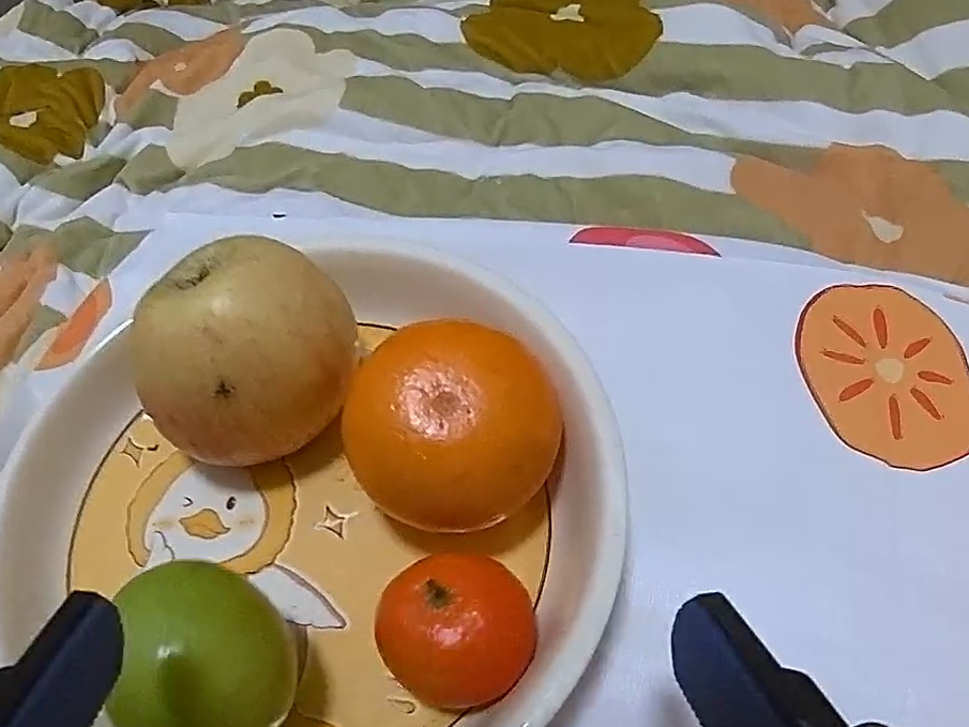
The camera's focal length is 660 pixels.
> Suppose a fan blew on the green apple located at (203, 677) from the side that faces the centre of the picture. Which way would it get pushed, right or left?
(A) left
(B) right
A
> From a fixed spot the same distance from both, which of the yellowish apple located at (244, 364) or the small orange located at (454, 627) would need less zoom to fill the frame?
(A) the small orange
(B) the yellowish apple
B
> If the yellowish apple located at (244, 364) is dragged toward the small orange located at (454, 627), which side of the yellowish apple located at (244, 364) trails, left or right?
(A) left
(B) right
A
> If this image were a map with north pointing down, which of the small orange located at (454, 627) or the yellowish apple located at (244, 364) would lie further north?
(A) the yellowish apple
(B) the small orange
B
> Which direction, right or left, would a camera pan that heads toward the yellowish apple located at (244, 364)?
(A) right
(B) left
B
